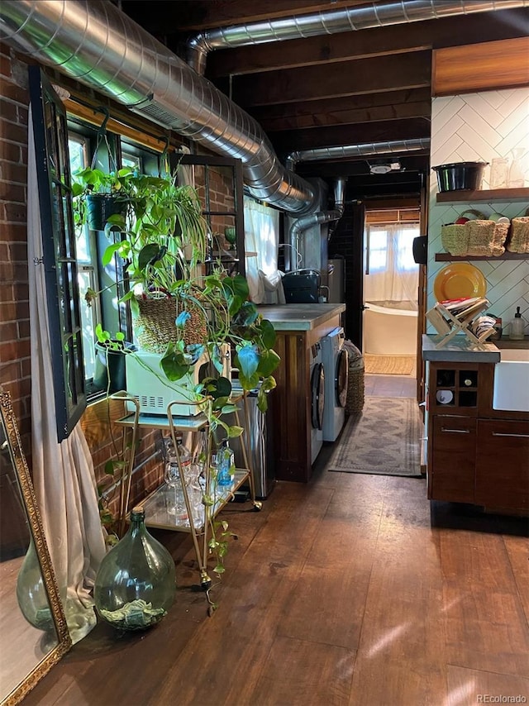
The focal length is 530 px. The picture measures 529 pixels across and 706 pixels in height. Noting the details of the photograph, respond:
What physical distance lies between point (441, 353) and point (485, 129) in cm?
138

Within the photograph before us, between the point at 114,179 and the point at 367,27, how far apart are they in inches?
54.5

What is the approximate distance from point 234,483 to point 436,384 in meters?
1.13

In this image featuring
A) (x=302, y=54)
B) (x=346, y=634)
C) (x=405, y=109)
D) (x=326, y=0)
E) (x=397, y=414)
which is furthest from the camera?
(x=397, y=414)

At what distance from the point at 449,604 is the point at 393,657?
1.32 ft

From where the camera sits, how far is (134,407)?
2.38 metres

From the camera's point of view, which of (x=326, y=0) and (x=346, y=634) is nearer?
(x=346, y=634)

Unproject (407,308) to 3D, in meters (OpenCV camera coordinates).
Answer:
(2.12, -0.66, 7.85)

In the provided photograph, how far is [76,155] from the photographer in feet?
7.99

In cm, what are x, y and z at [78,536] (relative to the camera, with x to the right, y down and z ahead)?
(-72, 71, 203)

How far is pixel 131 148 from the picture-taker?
280 cm

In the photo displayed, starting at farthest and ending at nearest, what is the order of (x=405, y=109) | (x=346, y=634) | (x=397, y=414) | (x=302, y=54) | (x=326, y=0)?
1. (x=397, y=414)
2. (x=405, y=109)
3. (x=302, y=54)
4. (x=326, y=0)
5. (x=346, y=634)

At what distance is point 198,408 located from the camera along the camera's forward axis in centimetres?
225

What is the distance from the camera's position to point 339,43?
9.62 ft

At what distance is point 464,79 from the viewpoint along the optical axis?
115 inches

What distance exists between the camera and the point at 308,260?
5855 mm

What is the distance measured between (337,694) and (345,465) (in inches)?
77.7

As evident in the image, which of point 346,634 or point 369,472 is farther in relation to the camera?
point 369,472

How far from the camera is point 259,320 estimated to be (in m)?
2.39

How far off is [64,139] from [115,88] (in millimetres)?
284

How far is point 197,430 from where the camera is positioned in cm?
224

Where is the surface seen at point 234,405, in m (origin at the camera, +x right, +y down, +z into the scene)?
(-0.13, 0.23, 2.30)
